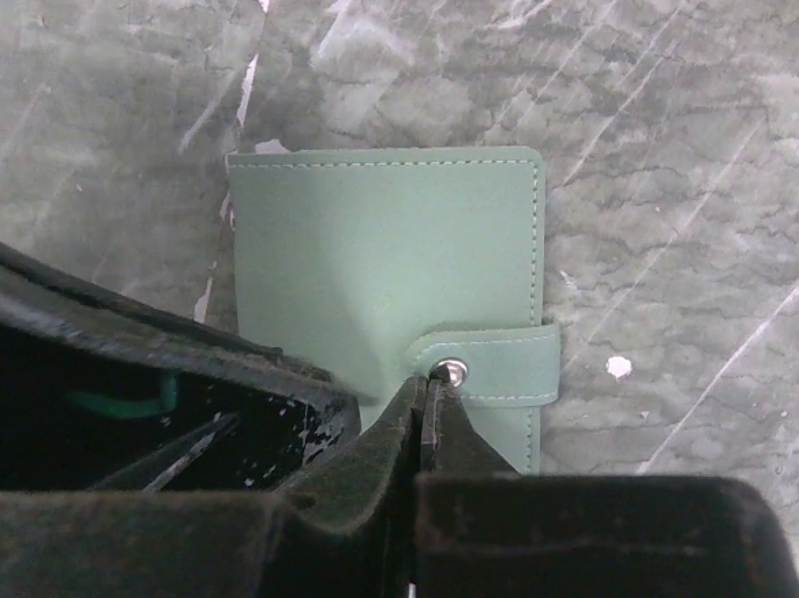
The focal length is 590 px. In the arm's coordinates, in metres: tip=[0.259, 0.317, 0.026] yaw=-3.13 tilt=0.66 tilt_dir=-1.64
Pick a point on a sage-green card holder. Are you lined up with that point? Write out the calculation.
Sage-green card holder: pixel (389, 237)
Going straight down, the gripper lands at: (429, 375)
Offset right in the image ~ -0.010 m
Offset up in the image ~ 0.040 m
Image right, in the arm's axes = (cos(yaw), sin(yaw)) = (cos(-3.13), sin(-3.13)) = (-1.000, -0.012)
Image up, in the arm's axes = (-sin(yaw), cos(yaw)) = (0.012, -1.000)
Move = offset right * image right + offset up * image up = -0.010 * (-1.000, -0.012) + 0.040 * (0.012, -1.000) = (0.010, -0.040) m
New position = tip + move = (0.259, 0.317) + (0.010, -0.040) = (0.269, 0.277) m
Length of the move = sqrt(0.010**2 + (-0.040)**2) = 0.041 m
Lined up (within 0.02 m)? 0.041 >= 0.02, so no
